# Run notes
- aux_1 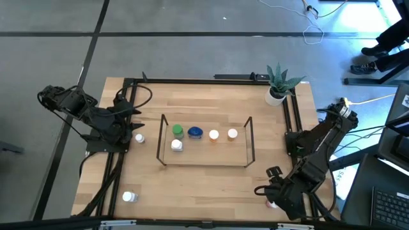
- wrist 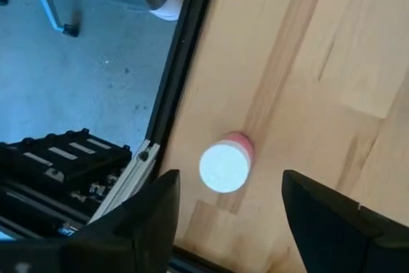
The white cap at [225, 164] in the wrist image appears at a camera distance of 20.8 cm.
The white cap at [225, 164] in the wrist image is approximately 4.1 cm in width.
